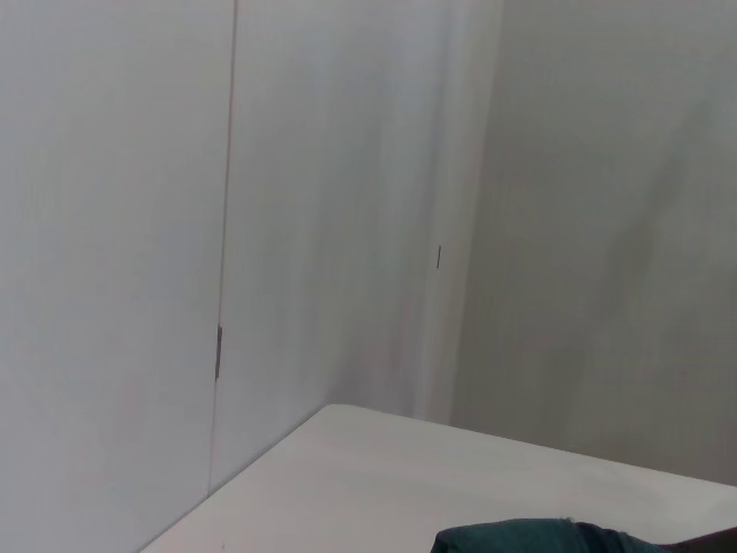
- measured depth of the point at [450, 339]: 58in
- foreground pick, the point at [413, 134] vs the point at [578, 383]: The point at [413, 134]
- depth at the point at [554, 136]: 56in
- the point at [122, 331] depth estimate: 17in
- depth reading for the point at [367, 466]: 28in
